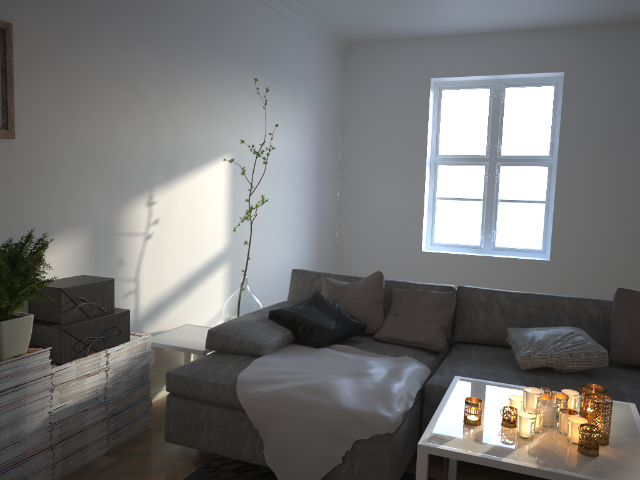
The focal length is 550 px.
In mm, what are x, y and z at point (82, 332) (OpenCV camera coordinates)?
(-1048, 368, 2441)

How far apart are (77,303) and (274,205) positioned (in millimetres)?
2314

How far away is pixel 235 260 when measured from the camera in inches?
161

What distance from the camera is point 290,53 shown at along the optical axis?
15.3 ft

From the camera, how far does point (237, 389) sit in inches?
94.0

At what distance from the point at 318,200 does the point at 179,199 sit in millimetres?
2200

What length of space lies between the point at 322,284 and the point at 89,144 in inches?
63.4

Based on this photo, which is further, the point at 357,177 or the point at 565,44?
the point at 357,177

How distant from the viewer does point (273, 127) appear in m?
4.48

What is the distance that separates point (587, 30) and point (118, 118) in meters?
4.14

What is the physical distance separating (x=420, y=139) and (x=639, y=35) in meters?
2.03

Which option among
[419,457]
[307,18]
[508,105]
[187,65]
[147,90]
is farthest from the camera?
[508,105]

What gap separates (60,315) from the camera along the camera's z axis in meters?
2.40

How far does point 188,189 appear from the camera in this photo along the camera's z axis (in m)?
3.49

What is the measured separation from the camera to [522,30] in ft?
16.7

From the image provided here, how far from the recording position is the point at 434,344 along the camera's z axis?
9.84 feet

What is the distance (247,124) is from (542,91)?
298 centimetres

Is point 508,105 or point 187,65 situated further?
point 508,105

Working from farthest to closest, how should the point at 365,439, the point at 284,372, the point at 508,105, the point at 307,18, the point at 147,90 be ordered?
the point at 508,105, the point at 307,18, the point at 147,90, the point at 284,372, the point at 365,439

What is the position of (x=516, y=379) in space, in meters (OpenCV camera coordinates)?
(0.90, 0.60, 2.54)

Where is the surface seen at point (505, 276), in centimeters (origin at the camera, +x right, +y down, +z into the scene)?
(178, 27, 533)

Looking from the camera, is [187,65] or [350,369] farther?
[187,65]

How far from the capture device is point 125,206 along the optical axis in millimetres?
2992
